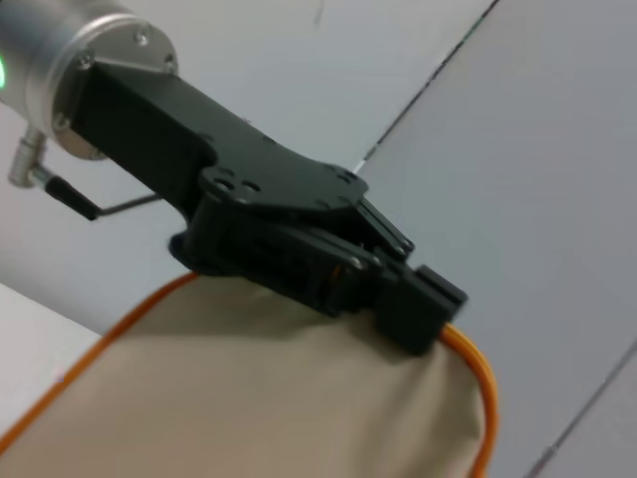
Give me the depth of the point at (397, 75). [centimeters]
70.5 cm
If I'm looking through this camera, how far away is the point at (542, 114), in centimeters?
60.2 cm
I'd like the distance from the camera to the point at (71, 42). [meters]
0.181 m
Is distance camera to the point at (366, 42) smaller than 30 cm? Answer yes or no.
no
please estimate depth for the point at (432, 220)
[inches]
24.7 in
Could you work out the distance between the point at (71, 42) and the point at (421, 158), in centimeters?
52.5 cm
